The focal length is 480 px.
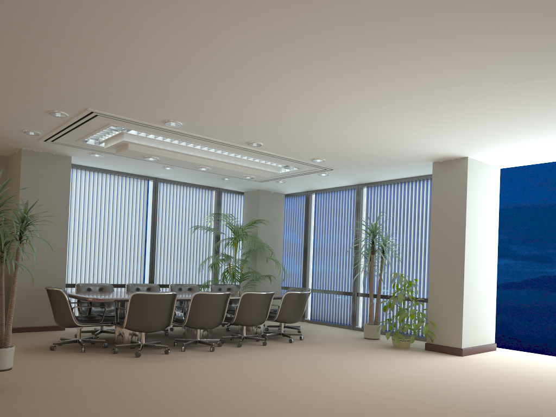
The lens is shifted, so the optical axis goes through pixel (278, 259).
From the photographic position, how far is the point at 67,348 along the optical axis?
667cm

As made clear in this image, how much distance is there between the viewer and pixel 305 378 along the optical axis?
5389 millimetres

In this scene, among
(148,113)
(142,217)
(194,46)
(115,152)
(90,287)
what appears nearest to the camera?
(194,46)

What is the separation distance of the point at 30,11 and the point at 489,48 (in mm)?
3507

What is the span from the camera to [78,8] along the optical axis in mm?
3437

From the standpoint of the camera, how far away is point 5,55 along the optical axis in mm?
4280

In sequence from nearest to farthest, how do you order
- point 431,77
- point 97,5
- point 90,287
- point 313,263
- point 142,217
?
point 97,5 < point 431,77 < point 90,287 < point 142,217 < point 313,263

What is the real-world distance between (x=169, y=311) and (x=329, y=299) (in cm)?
493

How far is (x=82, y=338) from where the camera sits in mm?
6794

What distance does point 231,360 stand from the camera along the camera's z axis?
628cm

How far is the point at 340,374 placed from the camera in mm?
5655

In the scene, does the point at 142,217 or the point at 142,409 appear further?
the point at 142,217

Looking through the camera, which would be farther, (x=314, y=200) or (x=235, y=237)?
(x=314, y=200)

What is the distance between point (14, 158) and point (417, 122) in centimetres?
665

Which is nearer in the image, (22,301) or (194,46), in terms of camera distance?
(194,46)

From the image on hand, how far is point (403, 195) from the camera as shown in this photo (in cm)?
928

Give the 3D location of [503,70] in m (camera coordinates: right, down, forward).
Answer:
(1.98, -1.66, 4.20)

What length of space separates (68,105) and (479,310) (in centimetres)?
656

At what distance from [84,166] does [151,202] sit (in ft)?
4.95

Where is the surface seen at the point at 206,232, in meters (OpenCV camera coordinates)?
(-1.54, -0.59, 10.32)

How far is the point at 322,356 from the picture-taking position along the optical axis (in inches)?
268

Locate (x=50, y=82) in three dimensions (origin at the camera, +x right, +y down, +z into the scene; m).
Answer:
(-2.34, -1.81, 4.91)

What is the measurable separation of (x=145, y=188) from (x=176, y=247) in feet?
4.72
